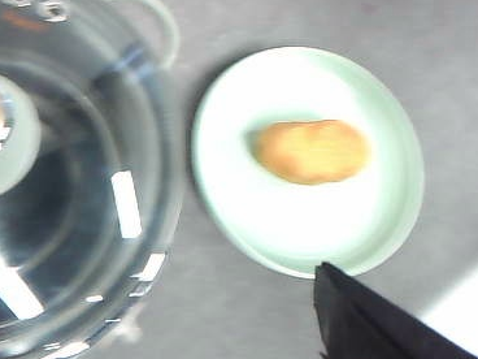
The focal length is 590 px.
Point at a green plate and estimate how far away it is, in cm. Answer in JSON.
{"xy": [348, 224], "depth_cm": 51.3}
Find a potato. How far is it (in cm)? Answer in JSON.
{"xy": [312, 152], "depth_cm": 46.9}
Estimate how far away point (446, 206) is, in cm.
54.2
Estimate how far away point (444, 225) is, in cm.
53.6
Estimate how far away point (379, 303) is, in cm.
10.6
